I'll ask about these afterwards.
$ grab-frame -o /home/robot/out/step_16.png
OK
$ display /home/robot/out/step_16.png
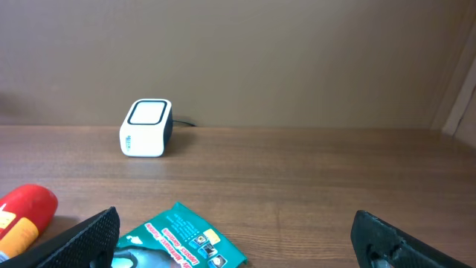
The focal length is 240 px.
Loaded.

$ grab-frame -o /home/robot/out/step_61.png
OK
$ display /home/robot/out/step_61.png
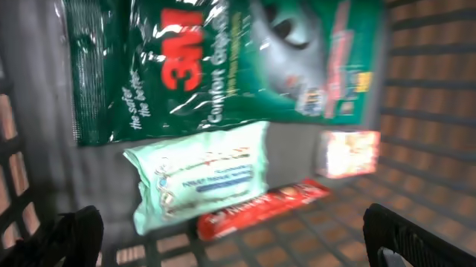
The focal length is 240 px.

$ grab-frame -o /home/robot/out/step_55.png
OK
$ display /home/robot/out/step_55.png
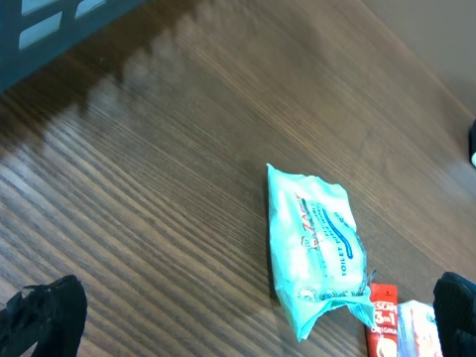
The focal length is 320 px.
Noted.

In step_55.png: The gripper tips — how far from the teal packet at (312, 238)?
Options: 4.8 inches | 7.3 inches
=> 4.8 inches
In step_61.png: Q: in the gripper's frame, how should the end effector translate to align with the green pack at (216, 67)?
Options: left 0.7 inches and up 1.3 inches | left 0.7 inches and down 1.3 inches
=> left 0.7 inches and up 1.3 inches
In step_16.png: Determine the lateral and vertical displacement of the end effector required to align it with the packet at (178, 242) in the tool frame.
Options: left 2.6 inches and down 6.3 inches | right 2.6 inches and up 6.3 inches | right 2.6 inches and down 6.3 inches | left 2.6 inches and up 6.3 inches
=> left 2.6 inches and down 6.3 inches
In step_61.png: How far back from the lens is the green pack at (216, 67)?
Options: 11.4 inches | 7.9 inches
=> 7.9 inches
